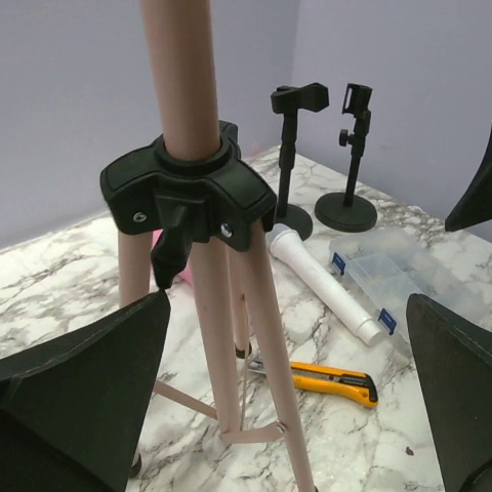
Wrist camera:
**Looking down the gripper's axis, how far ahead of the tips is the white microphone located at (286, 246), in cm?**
29.9

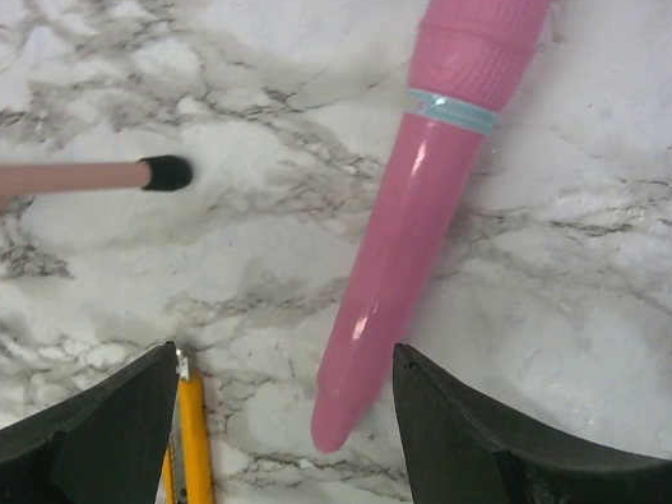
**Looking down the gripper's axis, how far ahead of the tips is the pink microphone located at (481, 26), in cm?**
10.2

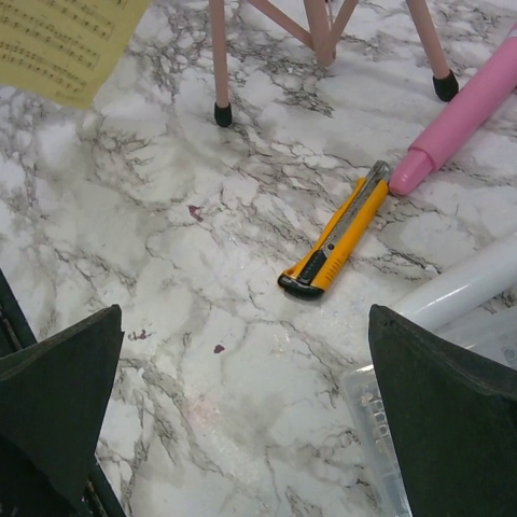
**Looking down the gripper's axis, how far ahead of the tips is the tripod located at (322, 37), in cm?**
35.0

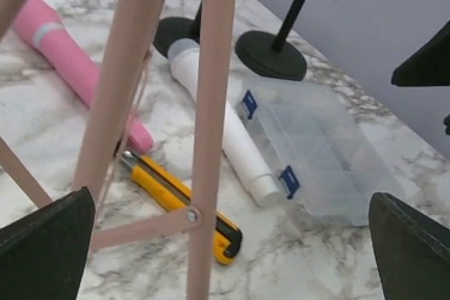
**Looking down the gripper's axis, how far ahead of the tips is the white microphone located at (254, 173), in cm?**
19.8

